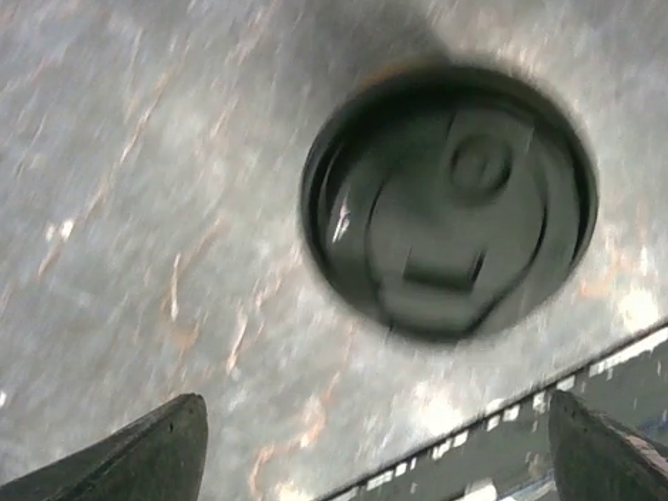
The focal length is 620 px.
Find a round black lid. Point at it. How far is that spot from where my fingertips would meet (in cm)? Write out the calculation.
Where the fingertips would meet: pixel (375, 406), depth ≈ 14.9 cm
Round black lid: pixel (450, 199), depth ≈ 16.9 cm
Forward = object depth − fingertip depth = 16.9 − 14.9 = 2.0 cm
Right of the fingertips ≈ 2.0 cm
Down from the fingertips ≈ -5.4 cm
Distance = √(forward² + right² + down²) = √(2.0² + 2.0² + (-5.4)²) = 6.1 cm
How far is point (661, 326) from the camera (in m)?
0.330
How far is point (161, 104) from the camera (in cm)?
25.2
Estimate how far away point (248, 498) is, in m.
0.374
